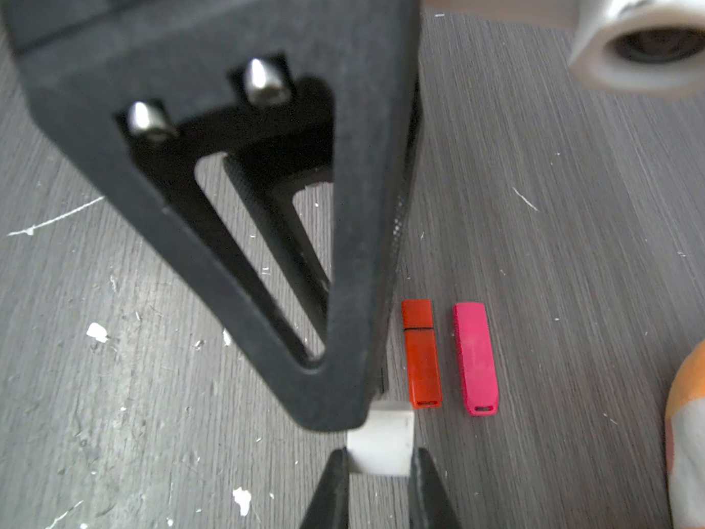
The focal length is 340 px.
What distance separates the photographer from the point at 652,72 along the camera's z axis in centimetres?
7.2

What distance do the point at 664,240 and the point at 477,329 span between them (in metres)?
0.18

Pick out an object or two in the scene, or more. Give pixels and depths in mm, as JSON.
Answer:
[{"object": "pink drive", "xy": [477, 359], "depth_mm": 184}]

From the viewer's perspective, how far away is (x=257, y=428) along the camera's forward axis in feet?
0.57

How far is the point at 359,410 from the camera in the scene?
7.3 cm

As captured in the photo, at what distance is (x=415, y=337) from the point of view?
0.19m

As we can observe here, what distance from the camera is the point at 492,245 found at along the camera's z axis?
0.736ft

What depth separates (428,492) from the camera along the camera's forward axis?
2.92 inches

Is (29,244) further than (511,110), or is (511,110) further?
(511,110)

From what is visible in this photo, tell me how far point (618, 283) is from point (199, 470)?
0.27 m

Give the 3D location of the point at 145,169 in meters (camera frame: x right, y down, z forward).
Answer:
(-0.036, -0.016, 0.065)

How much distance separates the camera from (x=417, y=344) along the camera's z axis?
0.19 m

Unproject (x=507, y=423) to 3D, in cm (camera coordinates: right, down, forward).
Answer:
(8.5, 8.1, 18.1)

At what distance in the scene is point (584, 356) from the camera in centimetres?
19.9

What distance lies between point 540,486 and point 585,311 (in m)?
0.10

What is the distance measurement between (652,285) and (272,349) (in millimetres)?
272

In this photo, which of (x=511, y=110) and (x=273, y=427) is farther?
(x=511, y=110)
